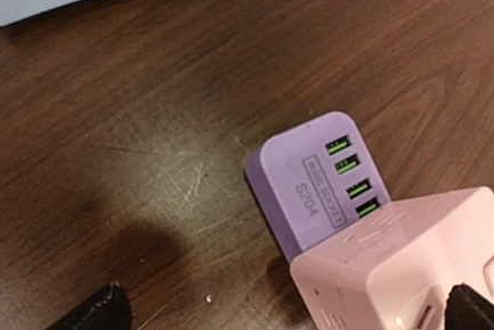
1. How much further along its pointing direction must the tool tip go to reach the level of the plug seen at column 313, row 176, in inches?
2.8
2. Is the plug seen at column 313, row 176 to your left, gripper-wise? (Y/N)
N
